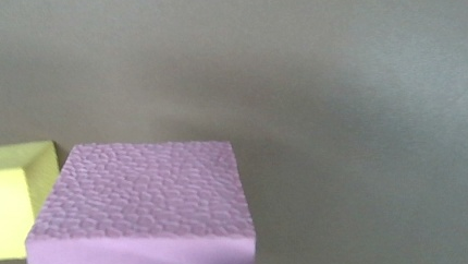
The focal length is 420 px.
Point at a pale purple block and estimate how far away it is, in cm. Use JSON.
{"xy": [142, 238], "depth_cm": 10.5}
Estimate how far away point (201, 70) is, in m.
0.29
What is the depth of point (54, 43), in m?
0.29
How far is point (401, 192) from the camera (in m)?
0.31
